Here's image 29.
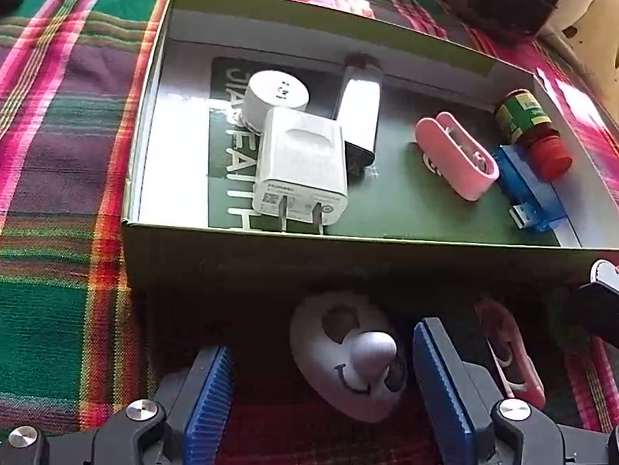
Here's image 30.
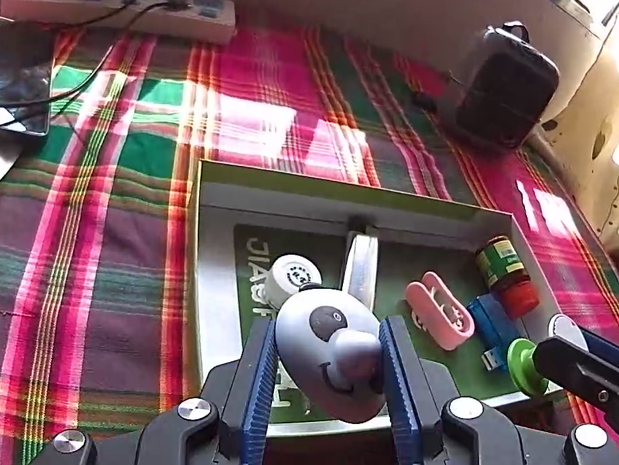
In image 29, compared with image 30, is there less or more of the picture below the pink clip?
More.
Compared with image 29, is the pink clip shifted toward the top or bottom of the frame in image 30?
Bottom.
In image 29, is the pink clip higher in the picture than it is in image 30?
Yes.
